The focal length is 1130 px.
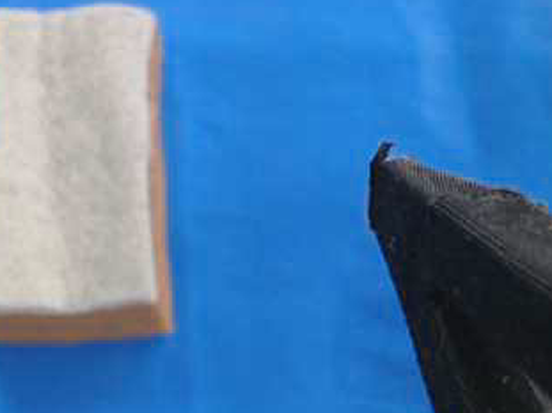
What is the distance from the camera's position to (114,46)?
0.343 meters

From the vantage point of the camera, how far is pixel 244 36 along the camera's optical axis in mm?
405

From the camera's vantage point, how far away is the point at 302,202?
37.5 cm

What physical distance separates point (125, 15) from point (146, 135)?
0.044 m

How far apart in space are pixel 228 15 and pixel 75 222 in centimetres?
12.2

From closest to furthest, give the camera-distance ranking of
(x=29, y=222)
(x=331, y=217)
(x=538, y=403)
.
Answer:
(x=538, y=403) < (x=29, y=222) < (x=331, y=217)

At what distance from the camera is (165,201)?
0.364 metres

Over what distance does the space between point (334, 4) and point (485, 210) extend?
29.1 centimetres

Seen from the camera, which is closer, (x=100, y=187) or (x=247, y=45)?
(x=100, y=187)

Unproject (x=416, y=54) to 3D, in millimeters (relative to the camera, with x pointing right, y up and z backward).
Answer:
(50, 54, -406)

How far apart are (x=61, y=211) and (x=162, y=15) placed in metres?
0.113

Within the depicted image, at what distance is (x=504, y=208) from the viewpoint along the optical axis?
5.32 inches

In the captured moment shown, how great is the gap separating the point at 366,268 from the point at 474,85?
0.271 feet

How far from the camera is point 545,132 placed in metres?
0.393

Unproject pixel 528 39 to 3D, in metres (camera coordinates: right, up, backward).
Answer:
(0.090, 0.060, -0.411)

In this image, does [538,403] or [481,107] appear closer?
[538,403]

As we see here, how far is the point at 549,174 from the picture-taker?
38.6 centimetres

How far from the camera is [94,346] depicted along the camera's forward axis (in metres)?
0.347

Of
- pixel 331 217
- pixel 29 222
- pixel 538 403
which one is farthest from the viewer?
pixel 331 217

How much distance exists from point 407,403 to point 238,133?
10.6cm

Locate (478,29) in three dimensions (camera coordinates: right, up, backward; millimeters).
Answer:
(73, 64, -413)

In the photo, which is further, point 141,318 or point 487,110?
point 487,110

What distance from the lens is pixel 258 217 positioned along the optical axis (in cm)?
37.1
